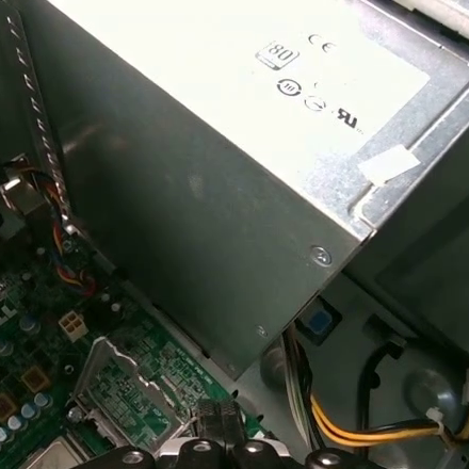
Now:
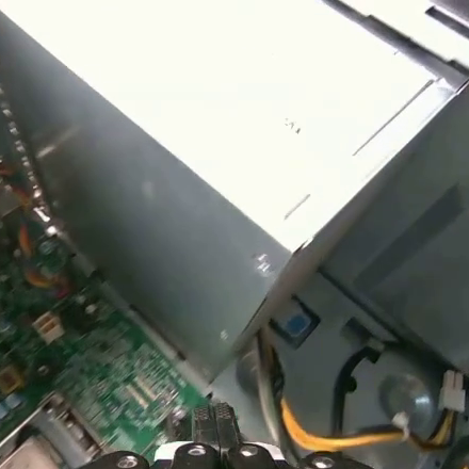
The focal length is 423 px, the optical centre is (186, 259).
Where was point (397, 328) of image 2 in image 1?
[418, 325]
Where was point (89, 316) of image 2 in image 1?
[115, 313]
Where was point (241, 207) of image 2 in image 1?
[305, 198]
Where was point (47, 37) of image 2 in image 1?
[96, 30]
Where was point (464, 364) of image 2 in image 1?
out of view
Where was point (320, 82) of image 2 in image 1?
[370, 75]
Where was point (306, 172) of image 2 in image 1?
[365, 163]
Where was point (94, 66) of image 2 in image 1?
[146, 58]
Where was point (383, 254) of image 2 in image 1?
[407, 250]
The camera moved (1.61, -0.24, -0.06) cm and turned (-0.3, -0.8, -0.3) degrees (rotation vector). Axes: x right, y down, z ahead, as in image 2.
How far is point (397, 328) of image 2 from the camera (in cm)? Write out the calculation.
Same point in image 1: (418, 325)
Lens distortion: small
Corrected for the turn = (418, 325) rotated by (0.3, 0.8, 0.3) degrees = (425, 324)
Shift in x = 425 - 397 = 28 px
Pixels from centre = 425 - 186 = 239 px
Depth = (focal length * move right - pixels from centre * move ahead) / shift = (423 * 1.61 - 239 * (-0.06)) / 28 = (681.03 - (-14.34)) / 28 = 695.37 / 28 = 24.8 cm
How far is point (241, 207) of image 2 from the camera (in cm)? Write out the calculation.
Same point in image 1: (305, 198)
Lens distortion: small
Corrected for the turn = (305, 198) rotated by (0.3, 0.8, 0.3) degrees = (312, 196)
Shift in x = 312 - 241 = 71 px
Pixels from centre = 312 - 186 = 126 px
Depth = (focal length * move right - pixels from centre * move ahead) / shift = (423 * 1.61 - 126 * (-0.06)) / 71 = (681.03 - (-7.56)) / 71 = 688.59 / 71 = 9.7 cm
